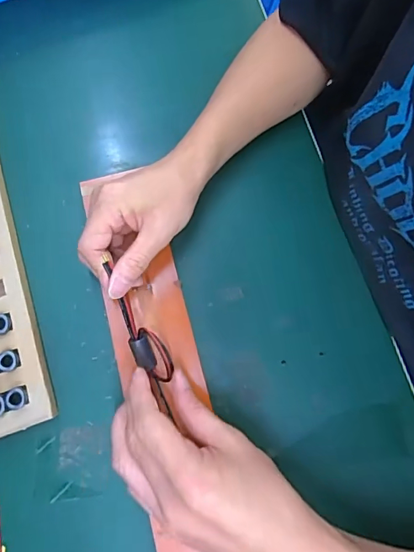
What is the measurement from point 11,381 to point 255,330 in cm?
22.0

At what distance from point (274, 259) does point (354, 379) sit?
0.121 m

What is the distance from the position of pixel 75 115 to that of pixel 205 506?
0.357 meters

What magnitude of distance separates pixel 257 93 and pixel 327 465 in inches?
12.69

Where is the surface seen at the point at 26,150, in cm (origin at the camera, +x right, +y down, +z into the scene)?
(-18.4, -12.9, 41.5)

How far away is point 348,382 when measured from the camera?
431 mm

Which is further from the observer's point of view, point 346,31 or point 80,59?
point 80,59

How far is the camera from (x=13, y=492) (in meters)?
0.393

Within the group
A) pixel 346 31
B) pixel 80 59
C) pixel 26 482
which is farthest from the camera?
pixel 80 59

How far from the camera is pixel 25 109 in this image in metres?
0.421

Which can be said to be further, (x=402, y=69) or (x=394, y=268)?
(x=394, y=268)

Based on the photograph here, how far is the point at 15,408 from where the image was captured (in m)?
0.370

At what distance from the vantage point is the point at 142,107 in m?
0.438

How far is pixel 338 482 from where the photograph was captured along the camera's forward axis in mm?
420

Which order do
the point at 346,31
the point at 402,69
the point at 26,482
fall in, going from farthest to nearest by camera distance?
1. the point at 26,482
2. the point at 346,31
3. the point at 402,69

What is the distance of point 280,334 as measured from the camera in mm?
432

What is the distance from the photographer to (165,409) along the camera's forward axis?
1.298 feet

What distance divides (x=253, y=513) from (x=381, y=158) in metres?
0.250

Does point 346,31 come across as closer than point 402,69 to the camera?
No

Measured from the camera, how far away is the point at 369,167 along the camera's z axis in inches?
13.87

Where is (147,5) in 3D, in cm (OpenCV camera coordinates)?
(-6.7, -30.9, 45.3)

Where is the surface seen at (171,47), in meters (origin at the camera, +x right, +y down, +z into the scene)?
(-0.038, -0.254, 0.453)

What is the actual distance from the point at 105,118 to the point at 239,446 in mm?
321
